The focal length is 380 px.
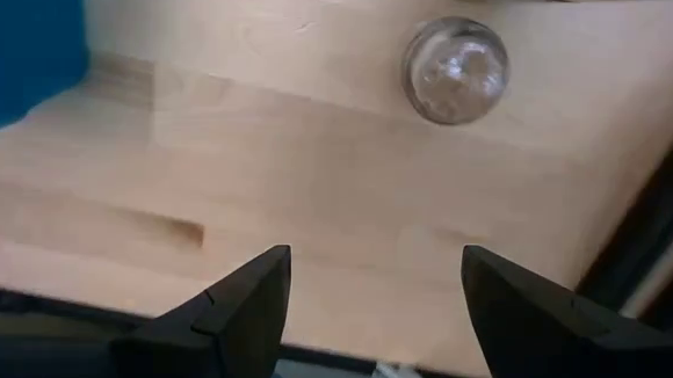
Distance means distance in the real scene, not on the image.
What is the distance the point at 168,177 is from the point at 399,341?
7.87 inches

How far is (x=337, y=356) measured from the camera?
0.29m

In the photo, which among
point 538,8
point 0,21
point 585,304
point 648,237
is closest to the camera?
point 585,304

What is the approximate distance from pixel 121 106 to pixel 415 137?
16.5 cm

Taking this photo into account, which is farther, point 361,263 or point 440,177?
point 361,263

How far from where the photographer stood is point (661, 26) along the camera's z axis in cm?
17.9

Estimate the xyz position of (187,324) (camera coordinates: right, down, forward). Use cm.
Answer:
(-2.4, 2.2, 6.1)

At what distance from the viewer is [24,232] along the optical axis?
25.3cm

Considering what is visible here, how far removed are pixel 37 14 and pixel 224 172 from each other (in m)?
0.11

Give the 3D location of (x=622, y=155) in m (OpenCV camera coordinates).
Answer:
(0.161, -0.019, 0.208)

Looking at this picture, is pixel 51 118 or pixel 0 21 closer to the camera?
pixel 0 21

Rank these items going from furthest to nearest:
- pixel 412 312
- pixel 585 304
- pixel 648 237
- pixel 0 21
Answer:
pixel 412 312, pixel 648 237, pixel 0 21, pixel 585 304

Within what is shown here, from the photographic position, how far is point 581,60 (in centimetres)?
18.7

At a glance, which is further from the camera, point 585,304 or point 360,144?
point 360,144

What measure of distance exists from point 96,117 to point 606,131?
0.930ft

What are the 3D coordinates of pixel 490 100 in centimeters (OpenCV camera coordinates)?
(6.0, -3.5, 14.7)

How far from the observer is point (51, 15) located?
6.56 inches

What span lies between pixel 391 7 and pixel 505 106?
0.08m

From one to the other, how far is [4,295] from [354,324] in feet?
0.85

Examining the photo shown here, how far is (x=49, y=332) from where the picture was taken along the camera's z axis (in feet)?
0.93

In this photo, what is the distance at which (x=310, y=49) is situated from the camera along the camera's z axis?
192 mm

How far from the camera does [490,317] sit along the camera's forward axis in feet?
0.29

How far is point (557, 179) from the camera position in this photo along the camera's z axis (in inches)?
8.52
